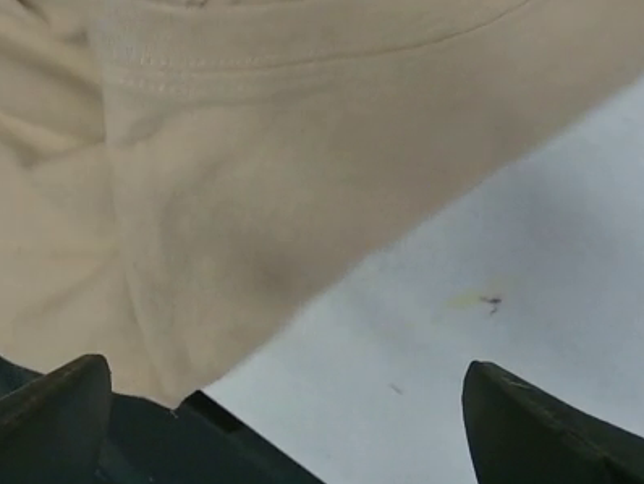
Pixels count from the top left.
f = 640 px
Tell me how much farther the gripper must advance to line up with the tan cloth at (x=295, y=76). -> Approx. 9.5cm.
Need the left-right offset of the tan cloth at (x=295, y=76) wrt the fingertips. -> Right by 0.2cm.
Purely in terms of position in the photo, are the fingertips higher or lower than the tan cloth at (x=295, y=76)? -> Lower.
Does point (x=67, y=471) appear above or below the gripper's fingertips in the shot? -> Below.
